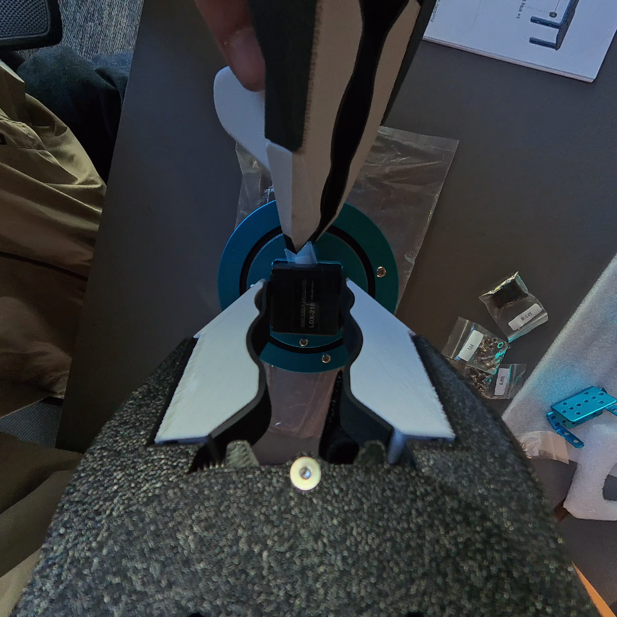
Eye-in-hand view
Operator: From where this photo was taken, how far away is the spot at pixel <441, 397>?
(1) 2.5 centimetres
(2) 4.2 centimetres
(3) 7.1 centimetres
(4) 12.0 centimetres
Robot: (3) 7.1 centimetres
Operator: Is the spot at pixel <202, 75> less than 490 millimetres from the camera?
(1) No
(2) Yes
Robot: (2) Yes
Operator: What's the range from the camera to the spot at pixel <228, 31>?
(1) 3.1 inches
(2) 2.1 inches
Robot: (1) 3.1 inches
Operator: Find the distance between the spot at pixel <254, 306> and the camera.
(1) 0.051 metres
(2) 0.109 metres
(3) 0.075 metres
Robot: (2) 0.109 metres
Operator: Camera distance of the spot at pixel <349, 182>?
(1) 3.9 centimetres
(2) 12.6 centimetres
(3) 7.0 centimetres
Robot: (2) 12.6 centimetres
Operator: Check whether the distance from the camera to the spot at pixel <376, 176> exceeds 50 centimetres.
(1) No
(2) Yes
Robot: (1) No
